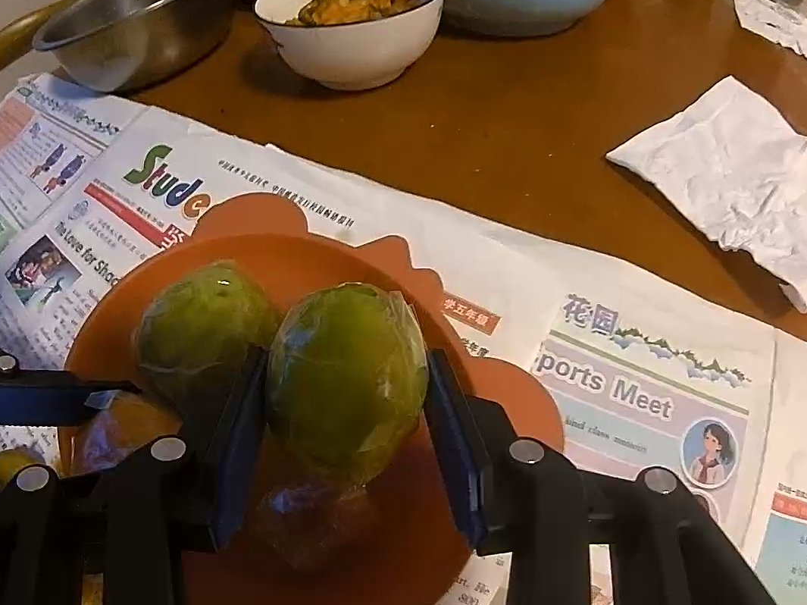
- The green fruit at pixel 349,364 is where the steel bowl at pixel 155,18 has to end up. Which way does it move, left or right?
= right
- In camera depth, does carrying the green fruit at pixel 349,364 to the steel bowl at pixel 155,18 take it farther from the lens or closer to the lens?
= farther
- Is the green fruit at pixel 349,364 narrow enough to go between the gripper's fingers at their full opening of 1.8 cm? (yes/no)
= no
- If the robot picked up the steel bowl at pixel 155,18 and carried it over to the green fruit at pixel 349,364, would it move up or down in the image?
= down
